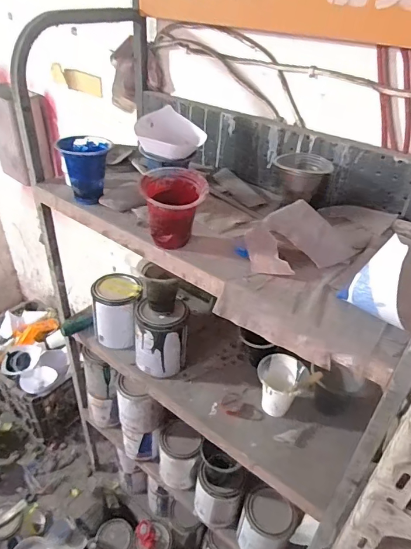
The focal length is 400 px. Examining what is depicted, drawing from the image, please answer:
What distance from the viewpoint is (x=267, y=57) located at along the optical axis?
687 mm

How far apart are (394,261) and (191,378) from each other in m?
0.517

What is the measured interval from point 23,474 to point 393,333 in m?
1.443

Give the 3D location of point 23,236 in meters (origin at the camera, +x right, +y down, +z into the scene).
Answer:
(-0.829, -0.173, 1.819)

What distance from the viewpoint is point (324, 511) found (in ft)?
2.069

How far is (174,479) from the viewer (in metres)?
0.950

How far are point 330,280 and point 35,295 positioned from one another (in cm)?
165.5

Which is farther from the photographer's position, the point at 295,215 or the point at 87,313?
the point at 87,313

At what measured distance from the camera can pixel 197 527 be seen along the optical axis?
1.116m

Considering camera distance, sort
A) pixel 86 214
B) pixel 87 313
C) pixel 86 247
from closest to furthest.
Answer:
pixel 86 214
pixel 87 313
pixel 86 247

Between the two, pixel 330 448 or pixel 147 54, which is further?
pixel 147 54

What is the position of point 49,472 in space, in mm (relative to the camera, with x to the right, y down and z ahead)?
(-558, 708, 1430)

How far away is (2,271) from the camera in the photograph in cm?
191.5

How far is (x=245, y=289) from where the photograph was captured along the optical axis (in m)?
0.517

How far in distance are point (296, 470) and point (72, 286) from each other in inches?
48.75

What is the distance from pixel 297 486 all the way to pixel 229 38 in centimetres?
77.6

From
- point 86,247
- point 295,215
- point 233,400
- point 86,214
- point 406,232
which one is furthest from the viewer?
point 86,247

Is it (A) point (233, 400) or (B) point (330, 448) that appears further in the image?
(A) point (233, 400)

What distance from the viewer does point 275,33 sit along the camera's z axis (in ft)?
2.138

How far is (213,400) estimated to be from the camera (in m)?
0.787

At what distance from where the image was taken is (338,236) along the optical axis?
55.4cm

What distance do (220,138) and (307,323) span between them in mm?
453

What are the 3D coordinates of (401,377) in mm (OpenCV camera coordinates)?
(203, 107, 420)
